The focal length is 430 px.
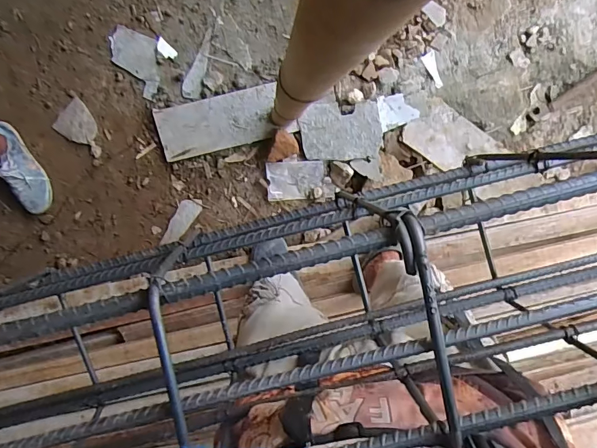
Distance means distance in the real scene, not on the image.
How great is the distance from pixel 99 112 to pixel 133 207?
11.70 inches

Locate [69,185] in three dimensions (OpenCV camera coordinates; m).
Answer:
(-0.697, -0.117, 1.287)

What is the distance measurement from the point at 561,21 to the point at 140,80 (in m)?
1.24

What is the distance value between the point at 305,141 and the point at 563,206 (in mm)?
786

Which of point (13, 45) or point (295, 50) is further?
point (13, 45)

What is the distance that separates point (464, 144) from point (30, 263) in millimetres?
1447

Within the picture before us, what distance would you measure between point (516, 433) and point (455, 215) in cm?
20.0

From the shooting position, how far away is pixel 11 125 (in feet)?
4.06

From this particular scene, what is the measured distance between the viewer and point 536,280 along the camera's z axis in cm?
49.0

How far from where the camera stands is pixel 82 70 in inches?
48.99

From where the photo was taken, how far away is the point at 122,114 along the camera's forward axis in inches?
49.86

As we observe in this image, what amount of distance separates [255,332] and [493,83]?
1.10 meters

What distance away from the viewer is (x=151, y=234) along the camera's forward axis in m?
1.33

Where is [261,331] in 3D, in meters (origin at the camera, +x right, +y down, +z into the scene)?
(-0.049, 0.141, 0.557)

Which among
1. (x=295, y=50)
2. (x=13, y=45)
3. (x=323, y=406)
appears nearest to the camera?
(x=323, y=406)

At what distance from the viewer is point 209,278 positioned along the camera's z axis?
0.884 feet

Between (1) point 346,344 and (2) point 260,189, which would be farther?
(2) point 260,189

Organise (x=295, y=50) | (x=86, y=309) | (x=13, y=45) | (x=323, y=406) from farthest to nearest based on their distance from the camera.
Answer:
1. (x=13, y=45)
2. (x=295, y=50)
3. (x=323, y=406)
4. (x=86, y=309)

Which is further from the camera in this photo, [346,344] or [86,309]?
[346,344]

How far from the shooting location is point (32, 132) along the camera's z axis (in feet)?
4.11

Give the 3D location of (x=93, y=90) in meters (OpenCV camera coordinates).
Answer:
(-0.606, -0.394, 1.251)

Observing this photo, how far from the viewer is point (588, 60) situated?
4.190ft

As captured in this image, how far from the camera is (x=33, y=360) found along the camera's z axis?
4.663 feet
